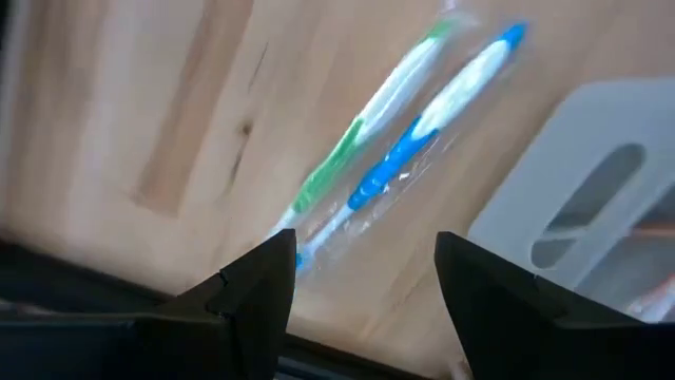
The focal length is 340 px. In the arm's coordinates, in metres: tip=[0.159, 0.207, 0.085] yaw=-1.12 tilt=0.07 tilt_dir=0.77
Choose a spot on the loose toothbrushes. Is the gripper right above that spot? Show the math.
Loose toothbrushes: pixel (406, 158)
Spot straight below the gripper: (362, 186)
Gap right in the image ≈ 0.022 m
Gap up in the image ≈ 0.016 m
Image right, in the arm's axes = (cos(yaw), sin(yaw)) = (cos(-1.12), sin(-1.12)) = (0.436, -0.900)
Image up, in the arm's axes = (-sin(yaw), cos(yaw)) = (0.900, 0.436)
Move = gap right × image right + gap up × image up = 0.022 × (0.436, -0.900) + 0.016 × (0.900, 0.436) = (0.024, -0.013) m
New position = tip + move = (0.159, 0.207) + (0.024, -0.013) = (0.183, 0.194) m
Length of the move = √(0.024² + (-0.013)²) = 0.027 m
Lined up (within 0.02 m)? 0.027 ≥ 0.02, so no
